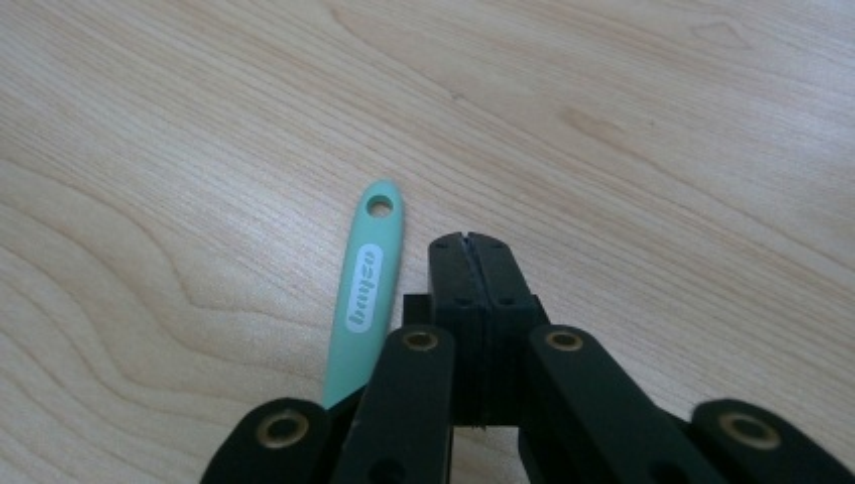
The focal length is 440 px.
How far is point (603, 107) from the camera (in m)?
0.145
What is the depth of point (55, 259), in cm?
12.7
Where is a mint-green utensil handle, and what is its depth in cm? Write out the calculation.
Position in the image: (365, 293)
Edge pixels: (339, 292), (391, 300)
Span in the image = √((391 - 339)² + (300 - 292)²) = 53 px
Real span ≈ 1.4 cm
Depth = focal length × real span / span in the image = 440 × 1.4 / 53 = 11.6 cm
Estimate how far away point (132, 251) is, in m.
0.128
